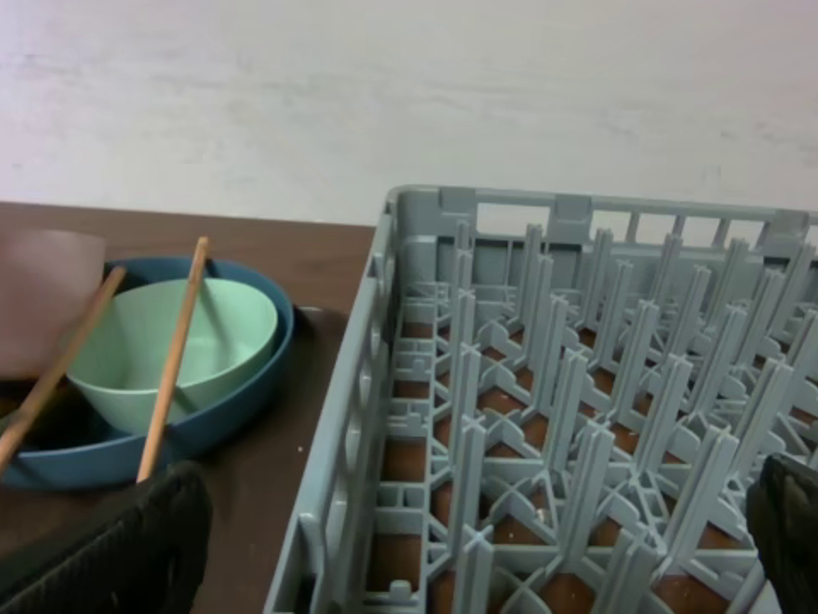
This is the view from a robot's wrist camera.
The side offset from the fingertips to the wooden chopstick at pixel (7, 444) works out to 0.203 metres to the left.
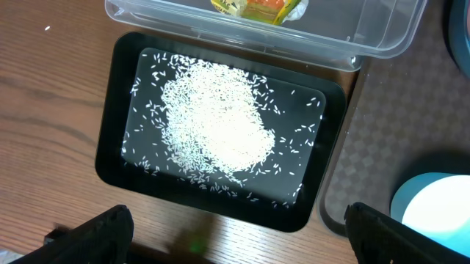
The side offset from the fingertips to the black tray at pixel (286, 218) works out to 0.066 metres to the right.
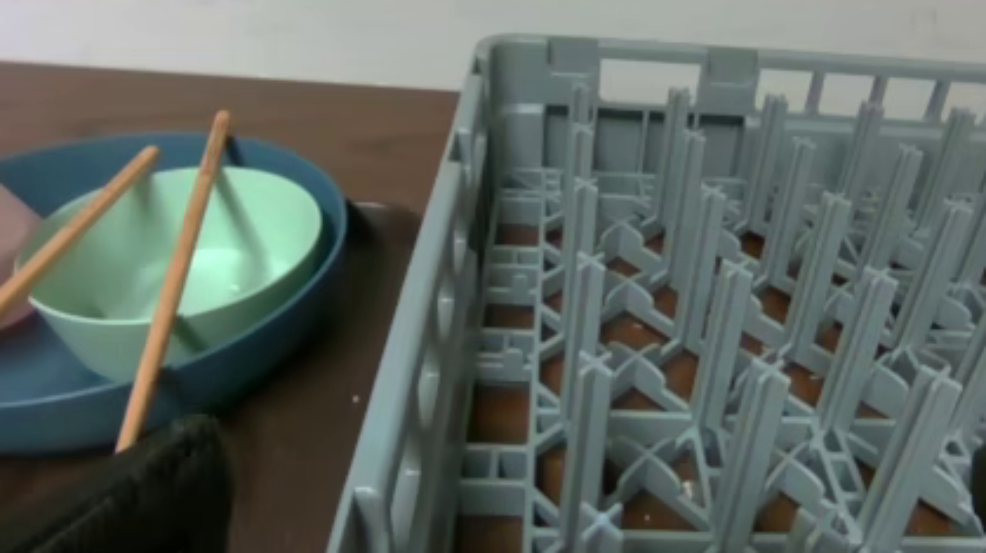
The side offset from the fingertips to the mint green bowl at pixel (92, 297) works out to 0.225 metres to the left.
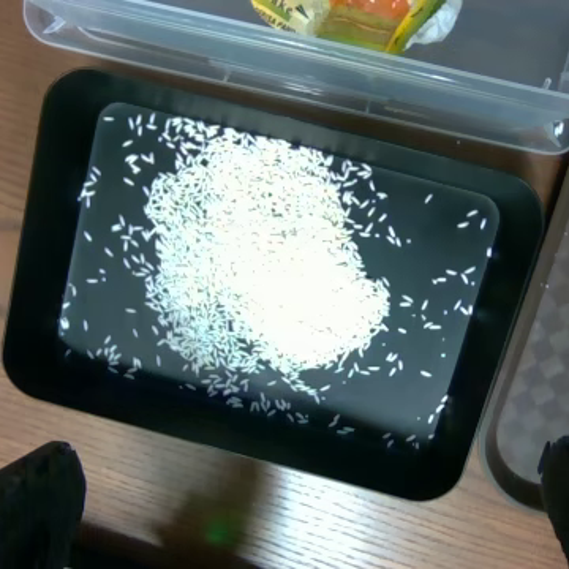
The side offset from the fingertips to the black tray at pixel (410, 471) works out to 0.063 metres to the right.
